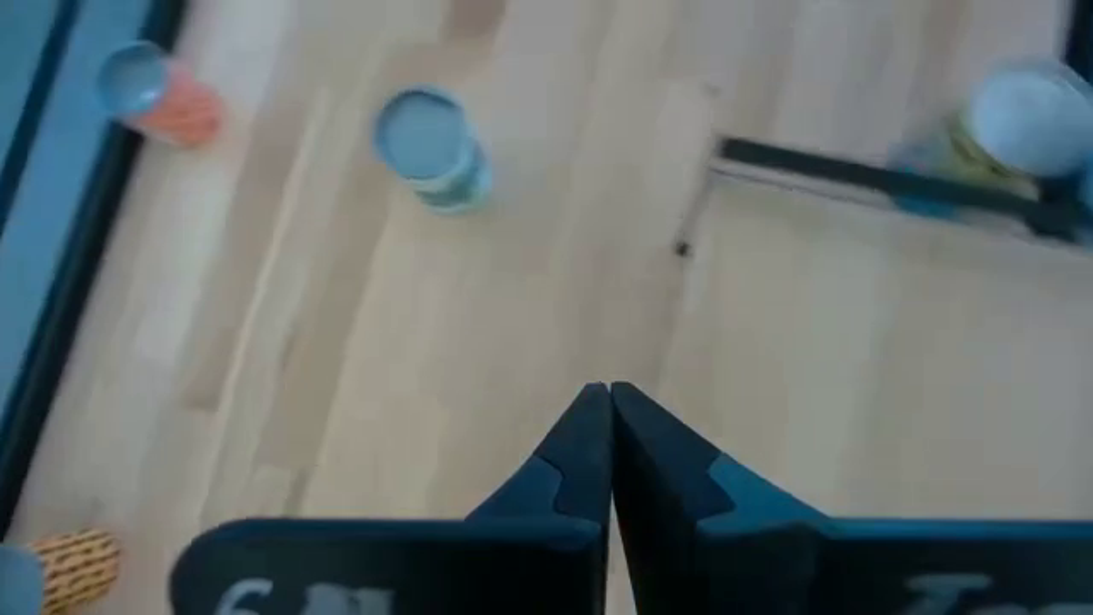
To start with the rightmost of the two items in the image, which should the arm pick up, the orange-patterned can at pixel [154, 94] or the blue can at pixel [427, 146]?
the blue can
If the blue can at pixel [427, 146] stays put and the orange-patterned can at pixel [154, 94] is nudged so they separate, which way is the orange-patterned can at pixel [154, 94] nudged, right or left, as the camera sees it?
left
